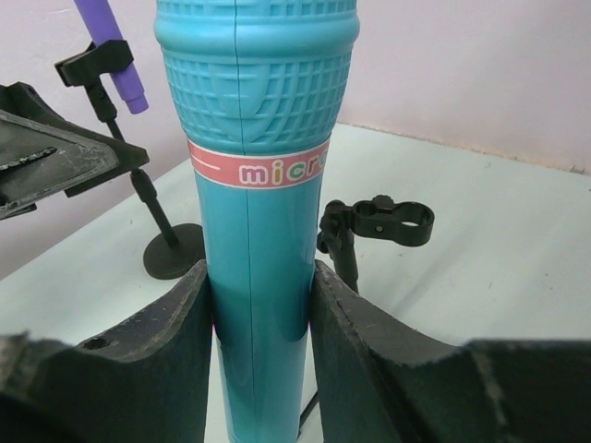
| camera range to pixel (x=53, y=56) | 64.8 centimeters |
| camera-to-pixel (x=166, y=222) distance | 56.3 centimeters |
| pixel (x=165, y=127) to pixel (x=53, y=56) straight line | 25.2 centimeters |
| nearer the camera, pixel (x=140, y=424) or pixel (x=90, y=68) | pixel (x=140, y=424) |
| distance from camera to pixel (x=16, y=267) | 71.5 centimeters |
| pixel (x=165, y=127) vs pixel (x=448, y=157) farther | pixel (x=165, y=127) |
